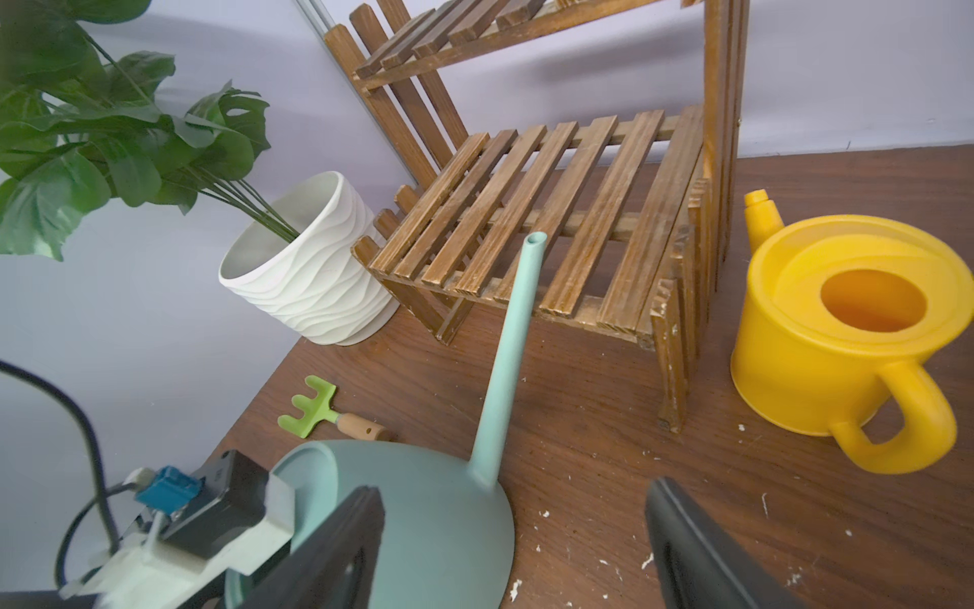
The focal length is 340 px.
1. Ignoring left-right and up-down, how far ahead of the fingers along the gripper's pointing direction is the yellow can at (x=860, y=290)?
Roughly 0.119 m
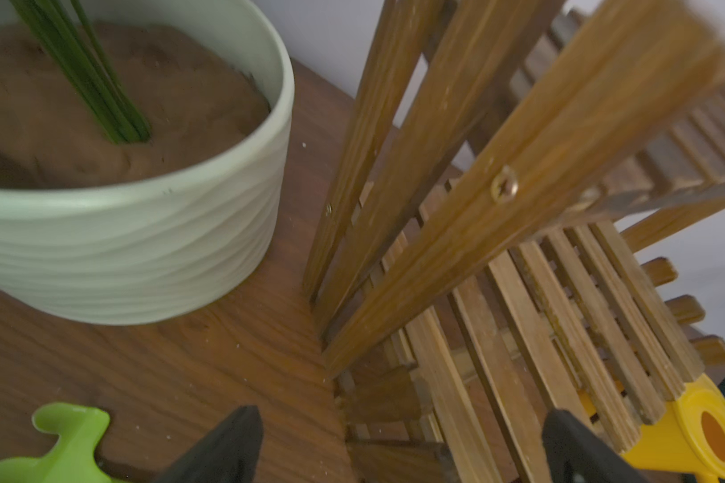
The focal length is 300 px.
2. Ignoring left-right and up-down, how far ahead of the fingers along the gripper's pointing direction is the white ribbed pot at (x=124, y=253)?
Roughly 0.074 m
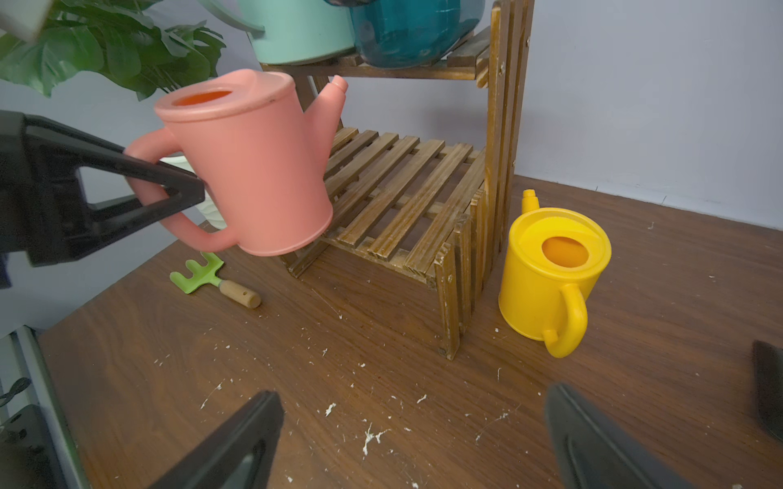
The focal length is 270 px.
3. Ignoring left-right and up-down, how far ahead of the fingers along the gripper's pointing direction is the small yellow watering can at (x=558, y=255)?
Roughly 0.193 m
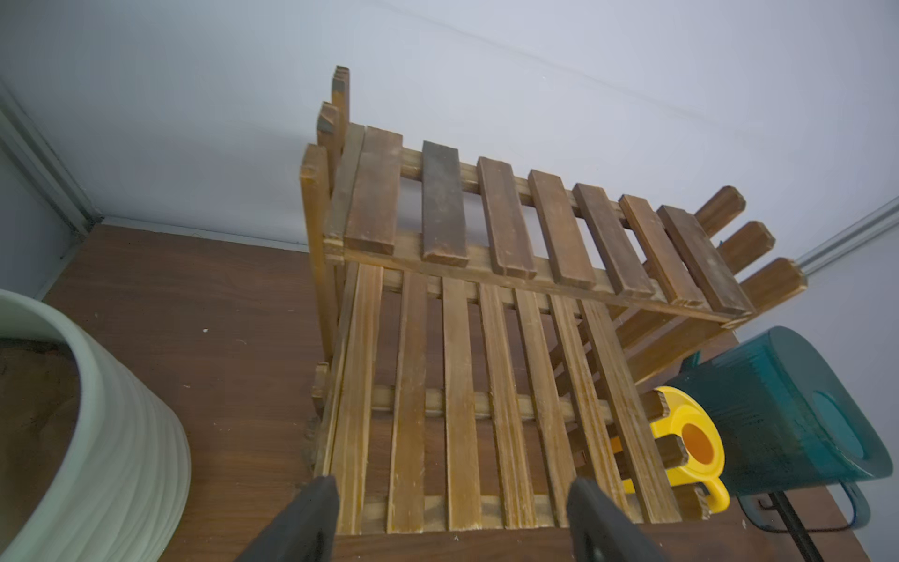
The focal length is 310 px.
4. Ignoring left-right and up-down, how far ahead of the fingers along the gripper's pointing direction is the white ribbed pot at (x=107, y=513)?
Roughly 0.047 m
